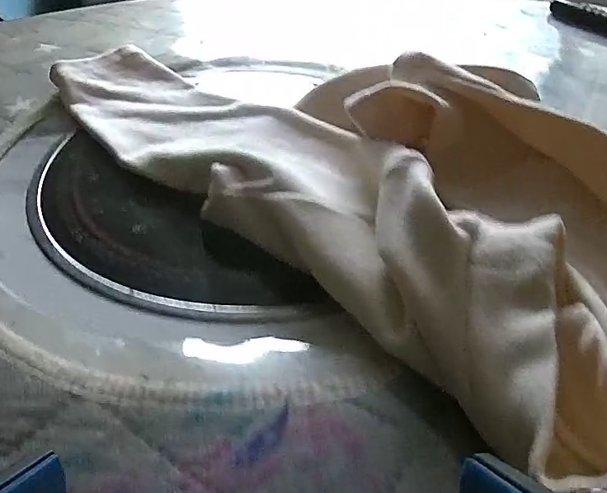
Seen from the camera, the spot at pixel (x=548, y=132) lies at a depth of 11.5 inches.
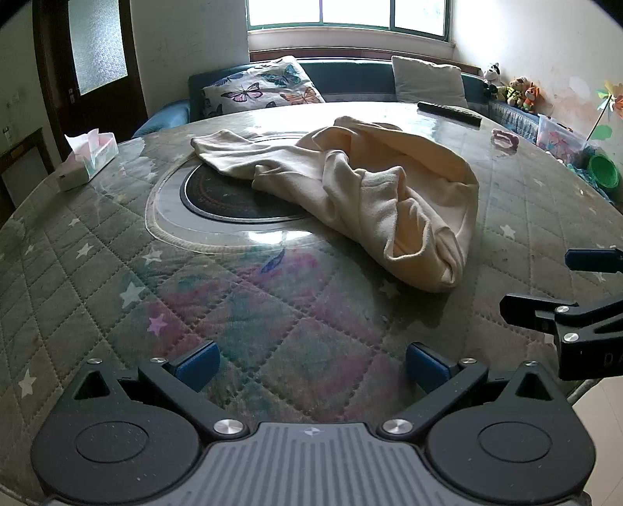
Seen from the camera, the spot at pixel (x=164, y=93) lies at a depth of 60.2 inches.
